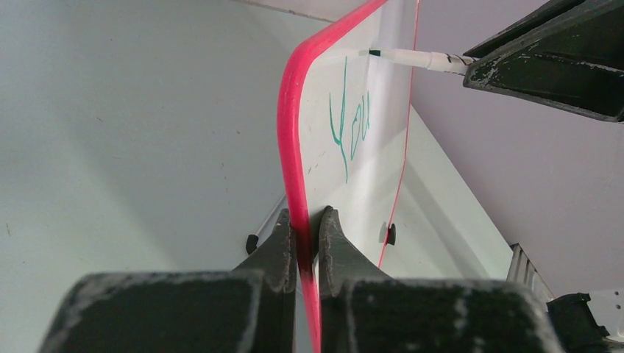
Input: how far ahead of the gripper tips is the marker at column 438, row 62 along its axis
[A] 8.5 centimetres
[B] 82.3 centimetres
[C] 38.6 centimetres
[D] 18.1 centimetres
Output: [A] 8.5 centimetres
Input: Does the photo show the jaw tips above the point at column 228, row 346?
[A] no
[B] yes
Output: [B] yes
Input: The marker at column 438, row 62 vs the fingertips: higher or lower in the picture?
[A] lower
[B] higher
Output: [B] higher
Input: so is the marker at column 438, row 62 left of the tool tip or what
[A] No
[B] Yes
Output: [A] No
